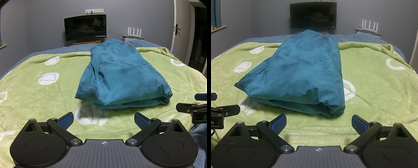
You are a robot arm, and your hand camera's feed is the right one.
**Estimate how far from the lens the green blanket at [382, 87] is. In mm, please. Just the number.**
366

**Estimate depth: the point at [304, 26]. In mm, please. Just the number.**
1701

**What depth would a depth sensor at the camera report for the point at [276, 35]? In mm, please. Just the number.**
1985

**Depth reading at the point at [286, 86]? In mm, please. Just the number.**
271

**The point at [343, 13] is less than 4000mm from camera, true? Reply YES or NO.**
YES

**how far the point at [395, 109] from the green blanket at [382, 87]
In mm, please. Just the number.**
110

**What's the distance to the point at [253, 50] from the camera position? In mm, please. Just the number.**
732

